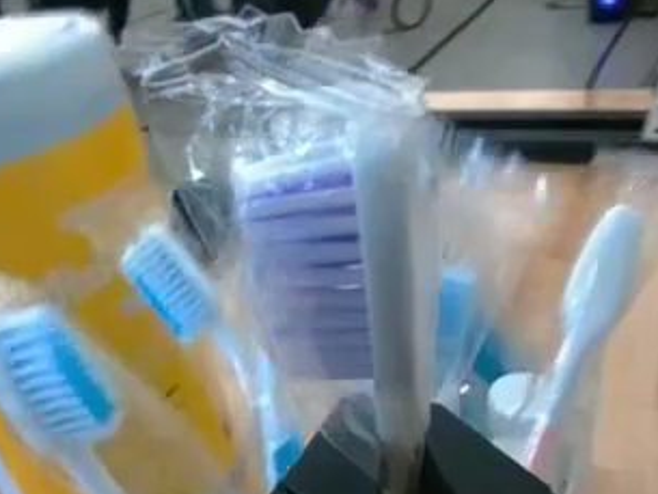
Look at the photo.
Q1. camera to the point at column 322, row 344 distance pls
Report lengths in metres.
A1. 0.094 metres.

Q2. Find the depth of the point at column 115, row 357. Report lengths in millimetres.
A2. 251 millimetres.

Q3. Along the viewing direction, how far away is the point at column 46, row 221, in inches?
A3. 8.7 inches.

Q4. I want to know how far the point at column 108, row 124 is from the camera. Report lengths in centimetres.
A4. 23.4 centimetres.

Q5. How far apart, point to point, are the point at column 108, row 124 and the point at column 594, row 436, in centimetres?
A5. 25.6 centimetres.

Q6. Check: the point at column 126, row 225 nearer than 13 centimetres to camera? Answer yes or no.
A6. No.

